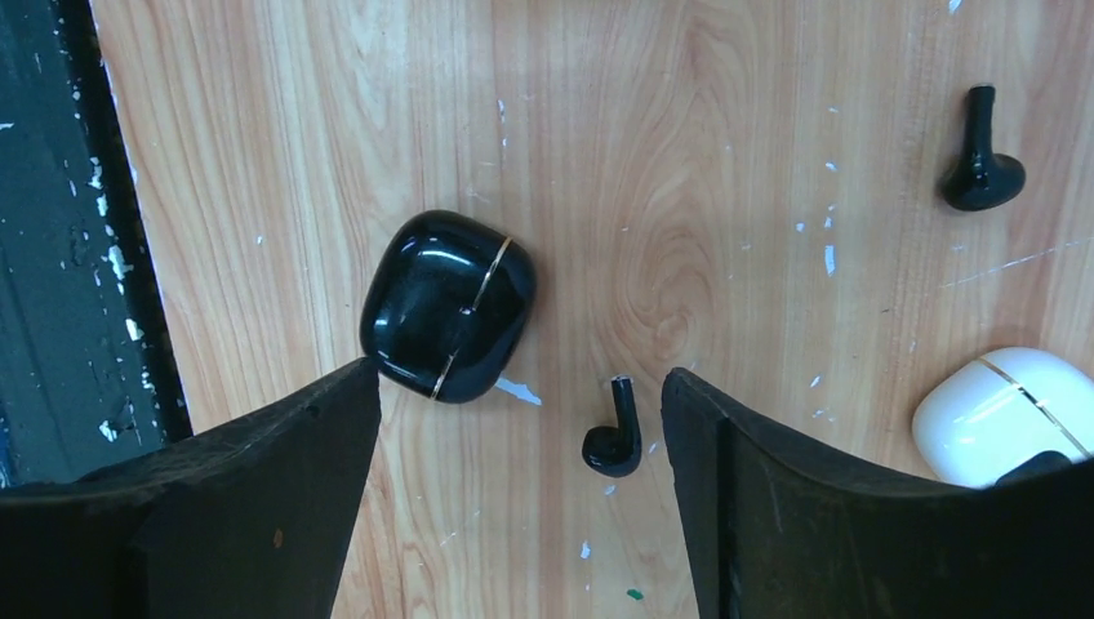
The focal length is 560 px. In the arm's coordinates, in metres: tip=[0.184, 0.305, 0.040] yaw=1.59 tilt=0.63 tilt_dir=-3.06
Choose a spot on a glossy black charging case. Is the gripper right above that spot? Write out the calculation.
Glossy black charging case: pixel (453, 284)
Going straight down, the gripper lands at: (527, 343)
Gap right in the picture ≈ -0.018 m
Gap up in the picture ≈ 0.024 m
Picture right, in the arm's axes = (cos(yaw), sin(yaw)) = (cos(1.59), sin(1.59)) = (-0.019, 1.000)
Picture up, in the arm's axes = (-sin(yaw), cos(yaw)) = (-1.000, -0.019)
Move = gap right * picture right + gap up * picture up = -0.018 * (-0.019, 1.000) + 0.024 * (-1.000, -0.019) = (-0.024, -0.018) m
Goal = tip + move = (0.184, 0.305) + (-0.024, -0.018) = (0.160, 0.287) m
Distance to move = sqrt((-0.024)^2 + (-0.018)^2) = 0.030 m
Lined up (within 0.02 m)? 0.030 >= 0.02, so no
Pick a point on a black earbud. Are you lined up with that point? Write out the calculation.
Black earbud: pixel (613, 444)
Going straight down, the gripper lands at: (527, 343)
Gap right in the picture ≈ 0.026 m
Gap up in the picture ≈ -0.029 m
Picture right, in the arm's axes = (cos(yaw), sin(yaw)) = (cos(1.59), sin(1.59)) = (-0.019, 1.000)
Picture up, in the arm's axes = (-sin(yaw), cos(yaw)) = (-1.000, -0.019)
Move = gap right * picture right + gap up * picture up = 0.026 * (-0.019, 1.000) + (-0.029) * (-1.000, -0.019) = (0.029, 0.027) m
Goal = tip + move = (0.184, 0.305) + (0.029, 0.027) = (0.213, 0.332) m
Distance to move = sqrt(0.029^2 + 0.027^2) = 0.040 m
Lined up (within 0.02 m)? 0.040 >= 0.02, so no
